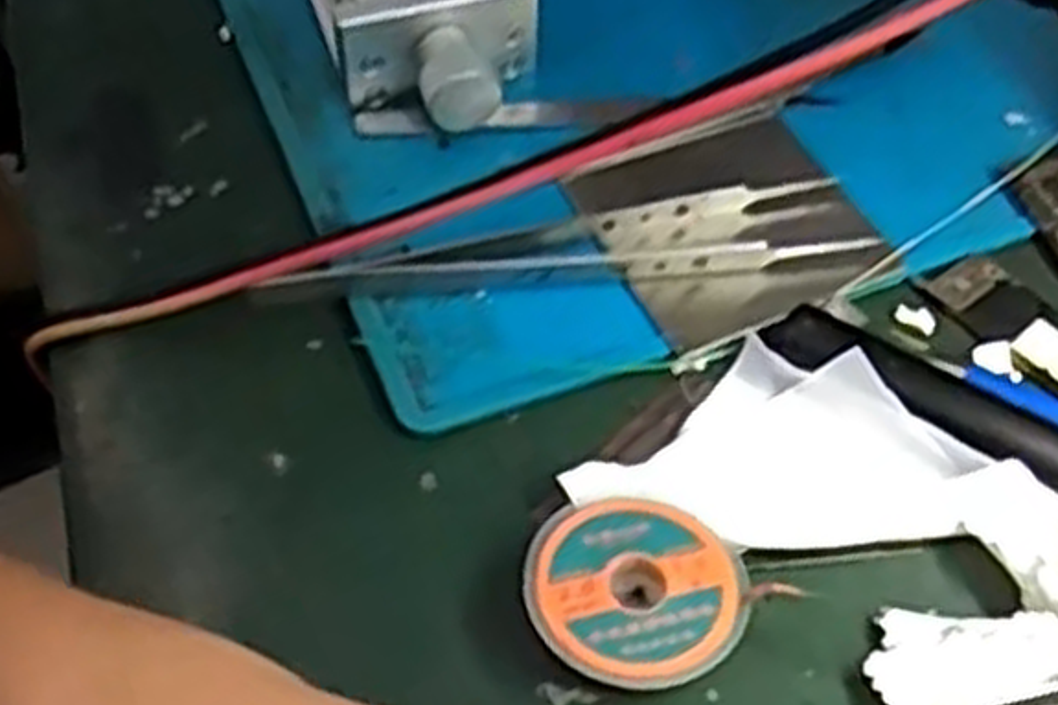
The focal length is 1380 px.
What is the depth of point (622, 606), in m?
0.282
